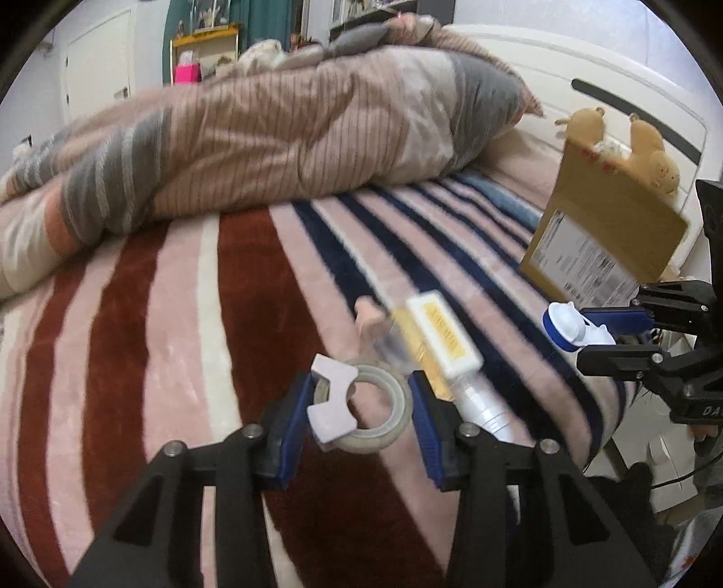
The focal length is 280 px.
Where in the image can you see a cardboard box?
[605, 216]

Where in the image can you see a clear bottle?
(389,344)

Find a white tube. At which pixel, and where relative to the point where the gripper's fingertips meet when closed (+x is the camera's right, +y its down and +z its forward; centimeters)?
(484,406), offset (8.3, 3.3, 3.4)

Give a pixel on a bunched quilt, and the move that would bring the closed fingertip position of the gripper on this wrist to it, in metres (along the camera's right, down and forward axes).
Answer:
(271,136), offset (-0.126, -0.275, 0.195)

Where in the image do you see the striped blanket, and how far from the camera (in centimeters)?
(181,339), 19.4 centimeters

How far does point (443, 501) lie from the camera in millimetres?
132

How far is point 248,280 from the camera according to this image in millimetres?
251

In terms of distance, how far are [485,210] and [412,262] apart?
233 millimetres

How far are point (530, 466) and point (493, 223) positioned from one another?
0.404m

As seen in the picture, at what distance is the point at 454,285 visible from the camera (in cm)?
27.3

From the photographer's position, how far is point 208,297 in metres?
0.229

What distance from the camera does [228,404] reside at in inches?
6.47

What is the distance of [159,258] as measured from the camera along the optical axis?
26.1 centimetres

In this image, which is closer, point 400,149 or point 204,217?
point 204,217

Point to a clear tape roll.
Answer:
(377, 402)

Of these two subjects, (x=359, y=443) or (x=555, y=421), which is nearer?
(x=359, y=443)

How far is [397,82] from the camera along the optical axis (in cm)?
33.6

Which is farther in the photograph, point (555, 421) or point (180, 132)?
point (180, 132)

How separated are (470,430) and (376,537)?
0.335ft

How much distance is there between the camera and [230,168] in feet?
1.005

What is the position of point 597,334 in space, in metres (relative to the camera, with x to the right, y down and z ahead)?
(0.138, 0.017, 0.116)

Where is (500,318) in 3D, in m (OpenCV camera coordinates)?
(0.137, 0.012, 0.247)

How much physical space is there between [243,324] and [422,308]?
0.150 metres
